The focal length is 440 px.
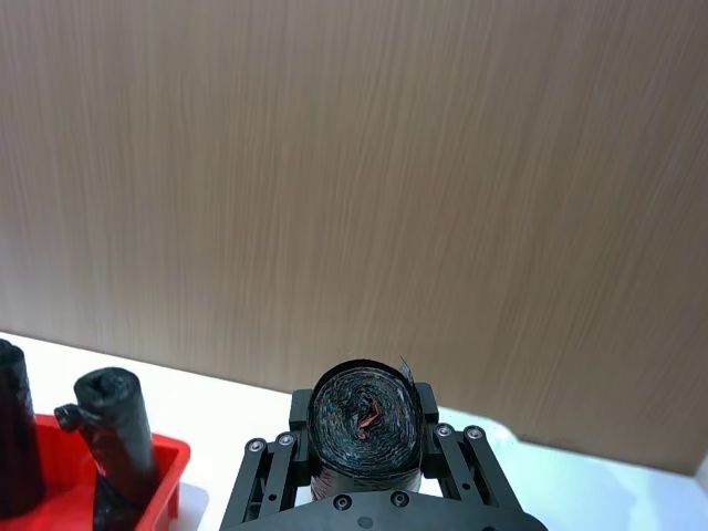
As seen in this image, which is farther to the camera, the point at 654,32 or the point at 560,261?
the point at 560,261

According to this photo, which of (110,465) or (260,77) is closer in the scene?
(110,465)

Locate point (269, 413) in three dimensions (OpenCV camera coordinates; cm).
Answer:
(-10.2, 18.3, 53.9)

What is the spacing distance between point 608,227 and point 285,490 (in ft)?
1.447

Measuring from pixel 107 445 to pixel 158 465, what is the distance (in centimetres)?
8.0

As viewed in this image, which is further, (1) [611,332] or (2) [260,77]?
(1) [611,332]

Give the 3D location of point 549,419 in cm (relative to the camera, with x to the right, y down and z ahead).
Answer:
(24.9, 19.4, 54.5)

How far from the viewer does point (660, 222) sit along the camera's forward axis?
435mm

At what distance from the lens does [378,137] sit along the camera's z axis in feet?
1.442

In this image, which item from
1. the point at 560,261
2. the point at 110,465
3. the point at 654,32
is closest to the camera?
the point at 110,465

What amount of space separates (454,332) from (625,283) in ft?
0.623

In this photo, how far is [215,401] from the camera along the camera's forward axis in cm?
54.5

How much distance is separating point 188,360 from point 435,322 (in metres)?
0.327

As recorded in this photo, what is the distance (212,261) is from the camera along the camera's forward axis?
517 millimetres

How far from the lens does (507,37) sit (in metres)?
0.391

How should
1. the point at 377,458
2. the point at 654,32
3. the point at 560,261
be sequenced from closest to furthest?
1. the point at 377,458
2. the point at 654,32
3. the point at 560,261

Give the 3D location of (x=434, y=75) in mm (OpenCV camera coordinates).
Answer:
(78, -181, 411)

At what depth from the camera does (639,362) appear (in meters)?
0.497

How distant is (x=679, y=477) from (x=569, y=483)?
16.0 cm

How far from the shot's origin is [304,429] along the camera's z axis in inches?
5.51

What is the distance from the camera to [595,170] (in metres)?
0.425

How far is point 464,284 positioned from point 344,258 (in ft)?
0.451

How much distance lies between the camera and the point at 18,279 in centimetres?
56.0
